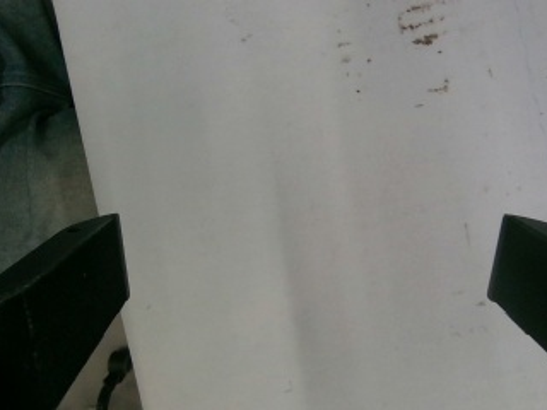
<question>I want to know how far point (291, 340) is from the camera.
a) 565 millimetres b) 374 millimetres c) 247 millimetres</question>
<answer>c</answer>
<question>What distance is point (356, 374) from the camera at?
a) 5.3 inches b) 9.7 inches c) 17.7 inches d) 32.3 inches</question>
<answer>b</answer>
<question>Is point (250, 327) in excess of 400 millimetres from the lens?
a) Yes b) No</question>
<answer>b</answer>
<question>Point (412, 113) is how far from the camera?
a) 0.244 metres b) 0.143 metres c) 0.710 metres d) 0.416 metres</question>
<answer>a</answer>
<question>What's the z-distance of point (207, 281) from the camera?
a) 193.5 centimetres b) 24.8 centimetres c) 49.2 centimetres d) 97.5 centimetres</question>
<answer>b</answer>
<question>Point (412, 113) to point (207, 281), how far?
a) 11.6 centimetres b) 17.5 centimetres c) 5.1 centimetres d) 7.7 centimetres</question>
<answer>b</answer>
